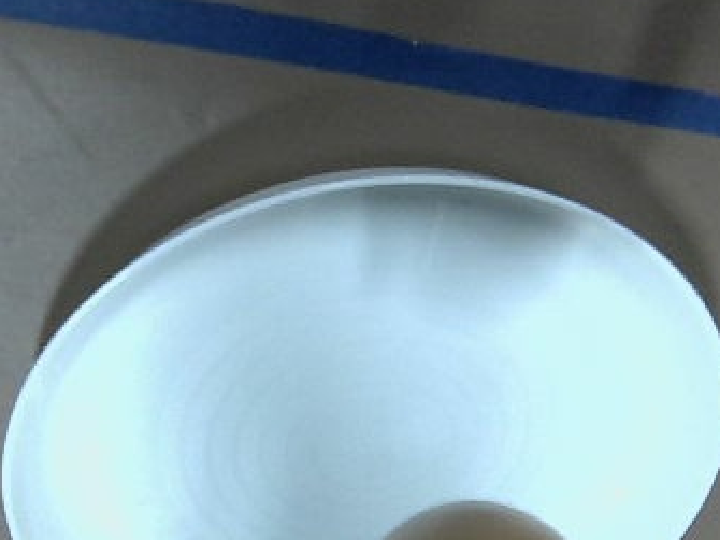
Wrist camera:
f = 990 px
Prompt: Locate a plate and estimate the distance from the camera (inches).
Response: x=332, y=405, 10.0 inches

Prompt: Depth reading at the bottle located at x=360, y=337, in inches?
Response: I don't see a bottle.

